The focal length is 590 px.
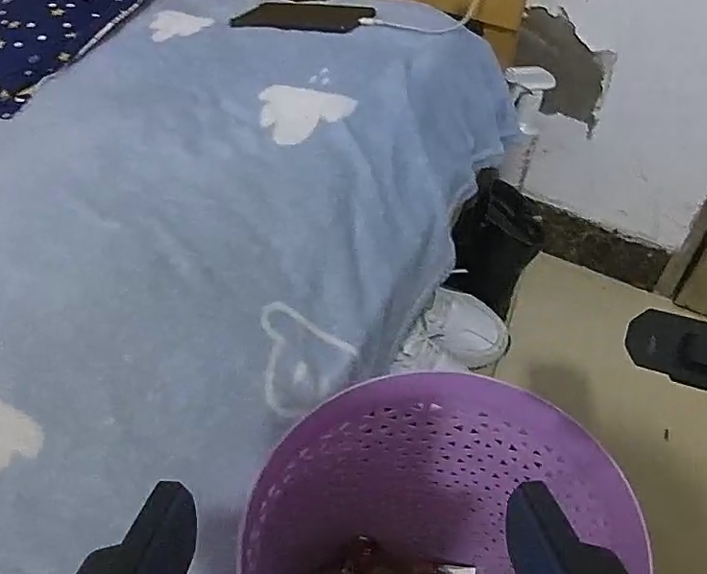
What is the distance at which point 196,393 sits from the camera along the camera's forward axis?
1.046ft

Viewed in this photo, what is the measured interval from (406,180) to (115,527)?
0.35 meters

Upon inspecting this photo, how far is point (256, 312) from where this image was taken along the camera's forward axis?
1.201ft

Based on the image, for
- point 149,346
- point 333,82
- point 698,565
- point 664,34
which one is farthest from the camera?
point 664,34

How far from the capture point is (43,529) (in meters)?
0.24

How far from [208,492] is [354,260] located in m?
0.20

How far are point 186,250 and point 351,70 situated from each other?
264mm

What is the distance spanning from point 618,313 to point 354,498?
0.68 metres

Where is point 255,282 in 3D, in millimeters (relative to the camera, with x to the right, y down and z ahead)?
(-64, -3, 379)

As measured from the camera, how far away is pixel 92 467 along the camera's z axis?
0.893 feet

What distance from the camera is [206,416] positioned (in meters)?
0.31

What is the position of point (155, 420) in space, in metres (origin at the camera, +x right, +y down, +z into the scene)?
(-0.107, 0.071, 0.300)

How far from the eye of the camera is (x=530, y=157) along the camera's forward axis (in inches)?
33.99

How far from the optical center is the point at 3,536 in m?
0.23

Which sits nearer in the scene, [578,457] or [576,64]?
[578,457]

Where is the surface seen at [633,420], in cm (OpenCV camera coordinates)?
(39.5, 18.2, 74.9)

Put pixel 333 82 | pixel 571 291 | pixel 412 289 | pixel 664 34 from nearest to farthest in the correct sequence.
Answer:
pixel 412 289 < pixel 333 82 < pixel 664 34 < pixel 571 291

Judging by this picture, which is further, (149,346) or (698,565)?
(698,565)

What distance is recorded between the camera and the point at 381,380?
1.040ft

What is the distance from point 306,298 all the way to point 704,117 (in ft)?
2.30

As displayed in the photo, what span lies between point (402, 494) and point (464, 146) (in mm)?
351

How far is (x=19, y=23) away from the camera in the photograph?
57.3 cm

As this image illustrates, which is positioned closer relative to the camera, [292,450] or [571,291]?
[292,450]
